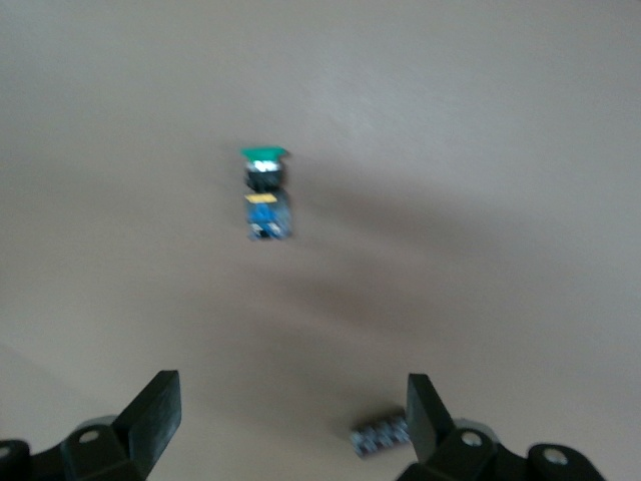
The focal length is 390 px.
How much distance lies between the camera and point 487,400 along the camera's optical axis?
1.233 feet

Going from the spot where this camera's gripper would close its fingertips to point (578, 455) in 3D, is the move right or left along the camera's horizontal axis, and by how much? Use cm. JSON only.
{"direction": "right", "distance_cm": 7.6}

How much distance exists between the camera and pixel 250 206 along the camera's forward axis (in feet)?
1.080

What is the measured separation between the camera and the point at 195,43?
33.9 cm

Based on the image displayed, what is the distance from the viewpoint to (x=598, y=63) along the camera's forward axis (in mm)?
300

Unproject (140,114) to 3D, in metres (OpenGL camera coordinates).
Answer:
(-0.170, 0.119, -0.360)

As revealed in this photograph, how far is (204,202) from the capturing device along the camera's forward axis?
0.371 meters

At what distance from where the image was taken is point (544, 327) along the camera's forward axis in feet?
1.154

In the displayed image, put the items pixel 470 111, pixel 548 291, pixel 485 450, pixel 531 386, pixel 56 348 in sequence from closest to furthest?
pixel 485 450 → pixel 470 111 → pixel 548 291 → pixel 531 386 → pixel 56 348

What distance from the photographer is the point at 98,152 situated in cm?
37.4

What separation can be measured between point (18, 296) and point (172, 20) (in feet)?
1.114

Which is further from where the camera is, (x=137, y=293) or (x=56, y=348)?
(x=56, y=348)

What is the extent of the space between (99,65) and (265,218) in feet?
0.702

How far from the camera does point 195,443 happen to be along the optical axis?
43.8 centimetres

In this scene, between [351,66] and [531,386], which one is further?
[531,386]

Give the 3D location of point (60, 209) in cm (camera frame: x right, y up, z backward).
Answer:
(-27.0, 3.3, -39.4)

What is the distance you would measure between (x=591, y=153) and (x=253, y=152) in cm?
27.7

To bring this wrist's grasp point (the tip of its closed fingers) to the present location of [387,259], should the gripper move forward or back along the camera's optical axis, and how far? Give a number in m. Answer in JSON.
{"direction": "forward", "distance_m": 0.194}

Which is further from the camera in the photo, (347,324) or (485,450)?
(347,324)

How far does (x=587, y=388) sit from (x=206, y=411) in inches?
15.15

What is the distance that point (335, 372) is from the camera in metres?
0.392

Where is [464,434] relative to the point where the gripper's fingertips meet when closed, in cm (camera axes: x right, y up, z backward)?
(5.0, 0.6, 5.7)

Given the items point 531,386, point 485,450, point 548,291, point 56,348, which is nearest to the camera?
point 485,450

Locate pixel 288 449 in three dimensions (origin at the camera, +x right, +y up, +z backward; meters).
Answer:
(-0.037, -0.227, -0.422)

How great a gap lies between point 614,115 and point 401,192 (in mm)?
177

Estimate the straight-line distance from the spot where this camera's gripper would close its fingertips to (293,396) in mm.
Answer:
263

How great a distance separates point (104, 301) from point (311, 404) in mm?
247
